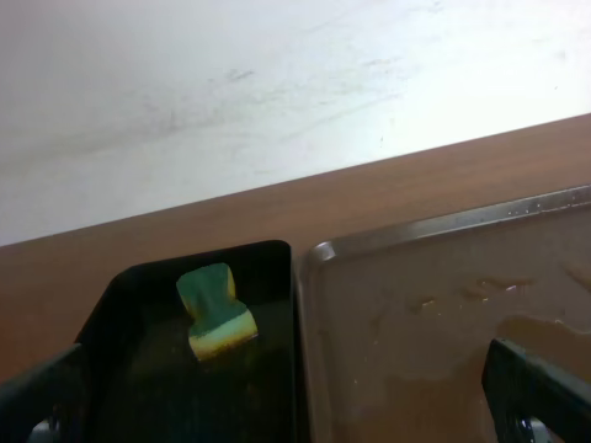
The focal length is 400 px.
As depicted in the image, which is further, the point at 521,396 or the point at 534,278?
the point at 534,278

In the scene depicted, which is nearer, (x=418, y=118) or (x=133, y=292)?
(x=133, y=292)

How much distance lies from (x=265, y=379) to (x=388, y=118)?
0.432 meters

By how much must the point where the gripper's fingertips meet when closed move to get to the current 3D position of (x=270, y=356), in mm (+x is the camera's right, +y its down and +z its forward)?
(-19, 75, 227)

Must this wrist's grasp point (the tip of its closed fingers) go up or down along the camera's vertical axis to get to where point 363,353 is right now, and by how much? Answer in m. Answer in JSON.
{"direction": "down", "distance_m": 0.068}

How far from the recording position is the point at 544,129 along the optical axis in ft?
1.935

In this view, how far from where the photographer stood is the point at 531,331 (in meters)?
0.291

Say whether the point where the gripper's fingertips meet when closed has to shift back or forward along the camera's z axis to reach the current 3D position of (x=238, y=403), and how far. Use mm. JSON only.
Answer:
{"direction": "forward", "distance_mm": 196}

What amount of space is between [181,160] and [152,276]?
9.81 inches

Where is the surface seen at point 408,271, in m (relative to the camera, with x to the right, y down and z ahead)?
(0.106, 0.047, 0.379)

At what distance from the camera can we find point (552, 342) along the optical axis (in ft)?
0.918

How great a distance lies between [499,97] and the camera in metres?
0.593

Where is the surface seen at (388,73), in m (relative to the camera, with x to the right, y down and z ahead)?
(0.131, -0.210, 0.566)

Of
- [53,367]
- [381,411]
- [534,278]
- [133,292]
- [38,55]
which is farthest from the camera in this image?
[38,55]

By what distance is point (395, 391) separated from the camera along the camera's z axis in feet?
0.895

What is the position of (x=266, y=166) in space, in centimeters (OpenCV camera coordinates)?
(-4.5, -8.5, 62.1)

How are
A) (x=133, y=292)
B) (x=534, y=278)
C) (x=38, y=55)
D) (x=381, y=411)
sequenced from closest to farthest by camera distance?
1. (x=381, y=411)
2. (x=534, y=278)
3. (x=133, y=292)
4. (x=38, y=55)

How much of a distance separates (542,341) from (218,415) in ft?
0.776

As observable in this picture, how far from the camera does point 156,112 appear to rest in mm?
570

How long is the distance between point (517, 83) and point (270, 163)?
0.382 meters

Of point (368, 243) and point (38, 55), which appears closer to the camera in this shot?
point (368, 243)

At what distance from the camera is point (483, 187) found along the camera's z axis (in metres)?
0.485

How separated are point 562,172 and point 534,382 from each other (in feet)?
1.608

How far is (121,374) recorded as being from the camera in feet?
1.117

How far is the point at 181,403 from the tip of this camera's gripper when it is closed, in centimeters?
24.7

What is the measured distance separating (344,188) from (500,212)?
0.209m

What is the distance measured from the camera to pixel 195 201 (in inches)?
25.21
